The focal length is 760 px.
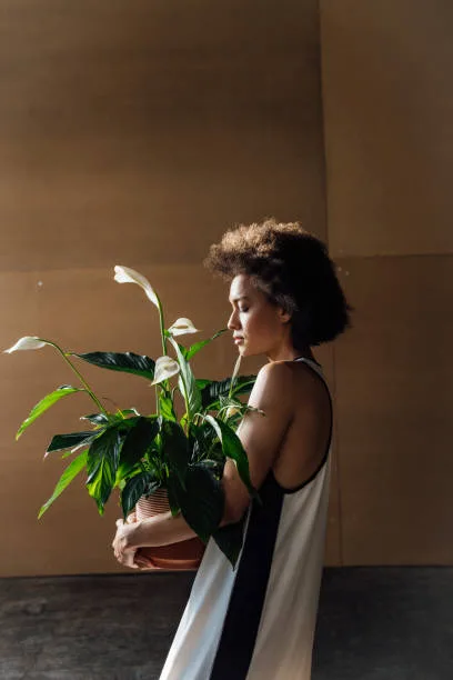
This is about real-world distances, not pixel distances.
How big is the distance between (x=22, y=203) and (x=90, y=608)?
2.03 meters

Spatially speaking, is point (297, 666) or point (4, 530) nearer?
point (297, 666)

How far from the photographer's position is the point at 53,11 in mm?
3885

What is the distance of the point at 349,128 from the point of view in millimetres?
3797

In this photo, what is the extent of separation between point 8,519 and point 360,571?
1.77 meters

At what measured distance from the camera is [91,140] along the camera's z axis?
387cm

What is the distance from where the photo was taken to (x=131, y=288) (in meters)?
3.86

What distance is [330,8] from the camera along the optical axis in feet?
12.6

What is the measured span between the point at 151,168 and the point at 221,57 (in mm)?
664

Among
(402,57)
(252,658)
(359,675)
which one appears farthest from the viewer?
(402,57)

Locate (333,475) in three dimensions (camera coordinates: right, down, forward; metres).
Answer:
(0.53, 0.67, 3.77)

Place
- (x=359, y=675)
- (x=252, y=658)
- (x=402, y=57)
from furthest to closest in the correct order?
(x=402, y=57) > (x=359, y=675) > (x=252, y=658)

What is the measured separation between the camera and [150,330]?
12.6ft

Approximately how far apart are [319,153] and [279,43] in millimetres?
596

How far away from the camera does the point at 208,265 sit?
79.2 inches

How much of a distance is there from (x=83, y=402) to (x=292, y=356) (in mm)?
2307

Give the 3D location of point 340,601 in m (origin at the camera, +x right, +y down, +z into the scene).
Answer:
(0.53, 1.22, 3.53)

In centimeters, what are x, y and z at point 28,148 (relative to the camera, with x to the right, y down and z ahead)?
(-102, -98, 389)

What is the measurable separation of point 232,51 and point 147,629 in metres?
2.82

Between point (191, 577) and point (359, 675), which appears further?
point (191, 577)

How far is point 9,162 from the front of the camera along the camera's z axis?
3893 millimetres

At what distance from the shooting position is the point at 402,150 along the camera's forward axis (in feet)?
12.4

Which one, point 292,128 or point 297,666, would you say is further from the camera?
point 292,128
